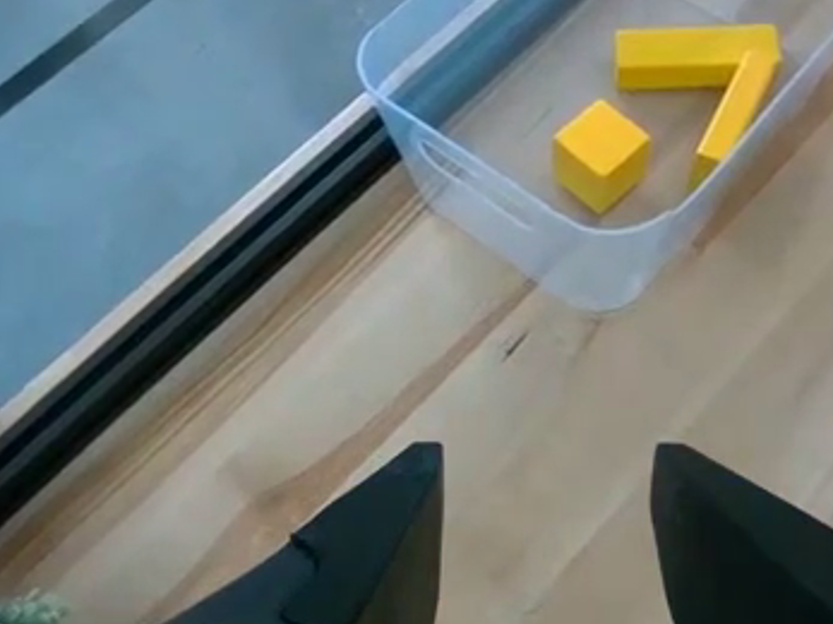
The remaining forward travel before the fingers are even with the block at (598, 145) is 24 centimeters.
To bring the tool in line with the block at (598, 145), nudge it right.
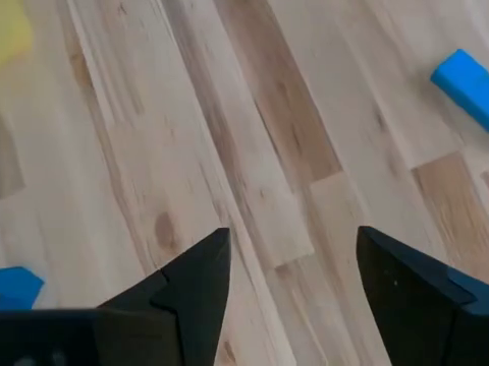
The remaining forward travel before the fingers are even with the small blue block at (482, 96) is 14 centimeters.
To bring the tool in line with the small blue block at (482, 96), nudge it right.
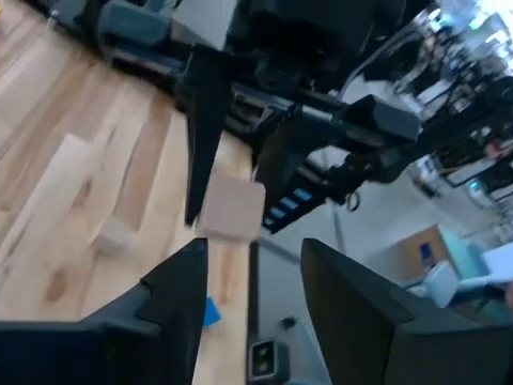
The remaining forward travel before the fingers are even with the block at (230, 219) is 7 centimeters.
